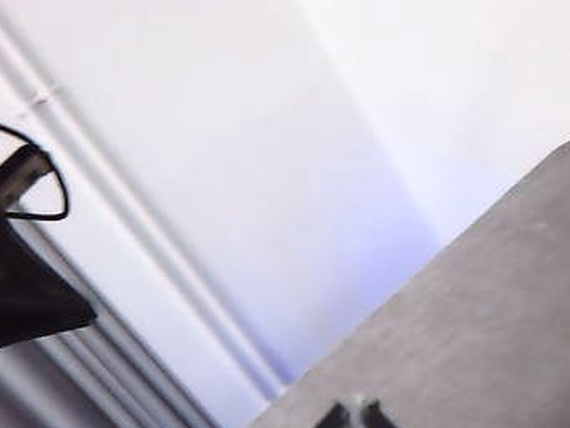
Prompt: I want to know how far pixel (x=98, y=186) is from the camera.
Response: The camera depth at pixel (x=98, y=186) is 4.9 ft.

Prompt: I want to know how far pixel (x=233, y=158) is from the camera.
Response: The camera depth at pixel (x=233, y=158) is 5.1 ft.

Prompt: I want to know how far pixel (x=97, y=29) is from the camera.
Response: The camera depth at pixel (x=97, y=29) is 4.7 ft.

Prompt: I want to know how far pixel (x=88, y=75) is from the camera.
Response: The camera depth at pixel (x=88, y=75) is 4.8 ft.

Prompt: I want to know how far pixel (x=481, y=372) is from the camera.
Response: The camera depth at pixel (x=481, y=372) is 2.6 ft.

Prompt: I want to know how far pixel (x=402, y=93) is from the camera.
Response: The camera depth at pixel (x=402, y=93) is 4.8 ft.

